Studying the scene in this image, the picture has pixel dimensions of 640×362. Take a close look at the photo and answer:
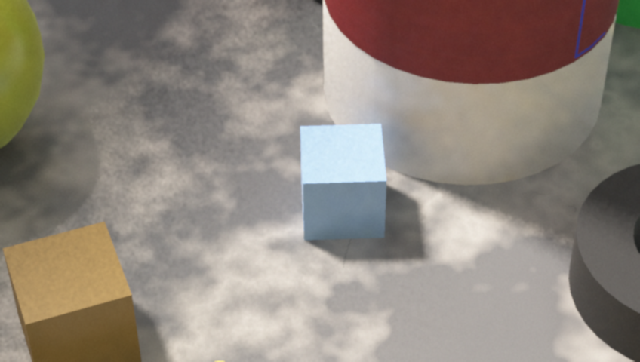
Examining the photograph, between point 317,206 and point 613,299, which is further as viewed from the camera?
point 317,206

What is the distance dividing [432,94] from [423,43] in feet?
0.060

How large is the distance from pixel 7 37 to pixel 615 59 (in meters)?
0.195

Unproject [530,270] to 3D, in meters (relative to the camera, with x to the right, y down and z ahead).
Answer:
(0.059, 0.025, 0.422)

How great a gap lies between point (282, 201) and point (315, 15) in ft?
0.287

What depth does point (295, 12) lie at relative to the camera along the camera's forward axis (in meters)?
0.504

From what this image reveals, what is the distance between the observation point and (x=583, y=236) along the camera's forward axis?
405 mm

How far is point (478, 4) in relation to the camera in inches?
15.65

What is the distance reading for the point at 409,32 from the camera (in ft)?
1.347

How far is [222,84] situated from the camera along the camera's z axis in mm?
479

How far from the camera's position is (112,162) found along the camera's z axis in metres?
0.454

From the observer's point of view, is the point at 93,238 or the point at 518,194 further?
the point at 518,194

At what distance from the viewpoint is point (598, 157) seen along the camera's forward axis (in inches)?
17.86

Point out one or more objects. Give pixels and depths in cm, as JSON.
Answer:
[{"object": "cube", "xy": [73, 298], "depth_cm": 38.0}]

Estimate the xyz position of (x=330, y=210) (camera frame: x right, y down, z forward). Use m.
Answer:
(0.003, 0.008, 0.422)

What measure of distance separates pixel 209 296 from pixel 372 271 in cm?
4.6

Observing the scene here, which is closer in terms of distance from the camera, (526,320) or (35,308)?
(35,308)

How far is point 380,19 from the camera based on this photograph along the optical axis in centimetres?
41.4
